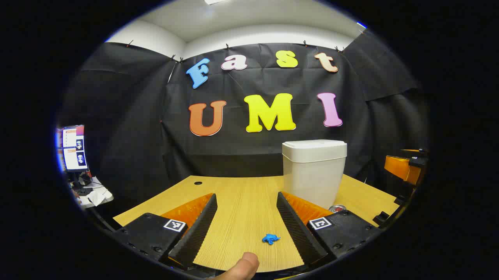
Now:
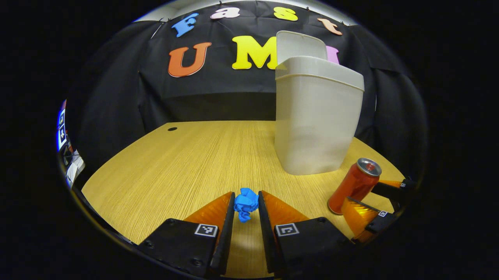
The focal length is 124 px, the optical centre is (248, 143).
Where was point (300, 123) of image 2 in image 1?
[298, 191]
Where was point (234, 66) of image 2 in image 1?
[247, 129]
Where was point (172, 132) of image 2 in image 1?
[198, 186]
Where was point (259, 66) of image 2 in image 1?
[269, 128]
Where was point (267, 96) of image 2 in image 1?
[276, 155]
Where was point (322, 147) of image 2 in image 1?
[315, 202]
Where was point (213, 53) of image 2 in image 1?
[229, 115]
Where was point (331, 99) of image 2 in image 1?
[319, 173]
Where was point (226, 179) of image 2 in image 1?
[251, 225]
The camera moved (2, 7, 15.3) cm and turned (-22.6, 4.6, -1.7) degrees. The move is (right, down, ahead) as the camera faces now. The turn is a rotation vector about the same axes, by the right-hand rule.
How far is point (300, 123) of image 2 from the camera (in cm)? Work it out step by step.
In image 1: (298, 191)
Lens distortion: too large to triangulate
Depth ≈ 22.0 cm
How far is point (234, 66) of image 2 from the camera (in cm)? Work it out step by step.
In image 1: (247, 129)
Lens distortion: too large to triangulate
Depth ≈ 56.5 cm
